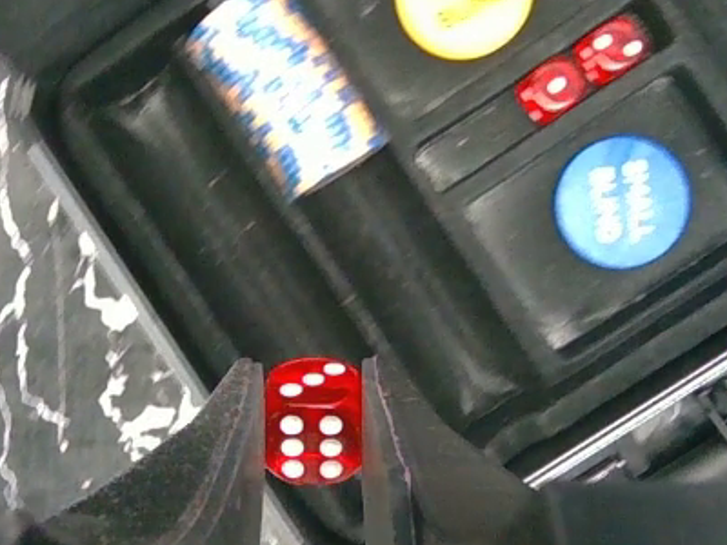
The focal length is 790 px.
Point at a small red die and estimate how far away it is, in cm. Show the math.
Position in the image: (313, 424)
Edge pixels: (313, 358), (313, 485)
Span in the image = 485 - 358 = 127 px
Real span ≈ 2.3 cm
Distance = focal length × real span / span in the image = 790 × 2.3 / 127 = 14.3 cm
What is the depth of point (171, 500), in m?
0.080
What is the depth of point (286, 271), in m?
0.300
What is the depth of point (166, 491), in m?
0.083
